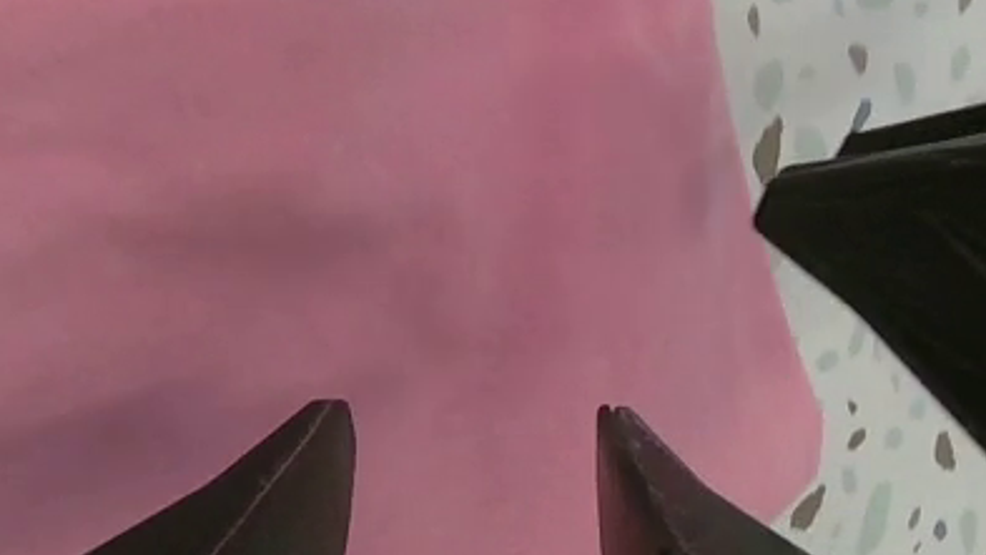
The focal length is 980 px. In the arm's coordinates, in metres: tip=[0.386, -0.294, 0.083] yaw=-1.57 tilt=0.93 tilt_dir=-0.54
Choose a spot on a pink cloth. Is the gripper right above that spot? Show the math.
Pink cloth: pixel (99, 179)
Spot straight below the gripper: (302, 357)
Error right in the image ≈ -0.040 m
Error up in the image ≈ 0.036 m
Image right, in the arm's axes = (cos(yaw), sin(yaw)) = (cos(-1.57), sin(-1.57)) = (0.001, -1.000)
Image up, in the arm's axes = (-sin(yaw), cos(yaw)) = (1.000, 0.001)
Move = error right · image right + error up · image up = -0.040 · (0.001, -1.000) + 0.036 · (1.000, 0.001) = (0.036, 0.040) m
Target = tip + move = (0.386, -0.294) + (0.036, 0.040) = (0.422, -0.254) m
Distance to move = √(0.036² + 0.040²) = 0.054 m
Lined up (within 0.02 m)? 0.054 ≥ 0.02, so no
